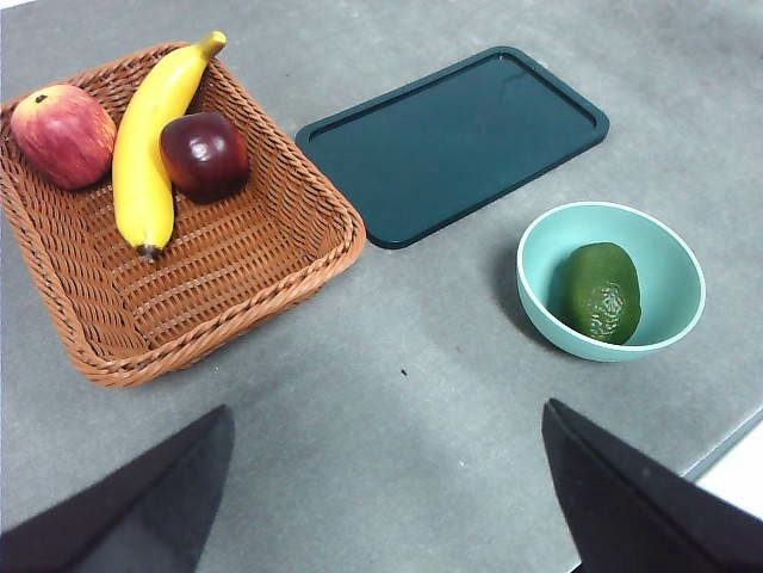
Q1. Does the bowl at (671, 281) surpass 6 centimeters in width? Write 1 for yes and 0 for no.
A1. 1

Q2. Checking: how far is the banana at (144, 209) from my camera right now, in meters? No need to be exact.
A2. around 0.39 meters

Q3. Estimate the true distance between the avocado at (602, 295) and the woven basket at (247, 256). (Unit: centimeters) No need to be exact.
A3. around 26 centimeters

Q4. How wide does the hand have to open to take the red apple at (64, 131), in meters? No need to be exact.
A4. around 0.07 meters

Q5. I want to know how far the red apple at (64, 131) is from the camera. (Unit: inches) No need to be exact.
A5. around 16 inches

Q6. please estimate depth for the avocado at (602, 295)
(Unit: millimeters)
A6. around 362 millimeters

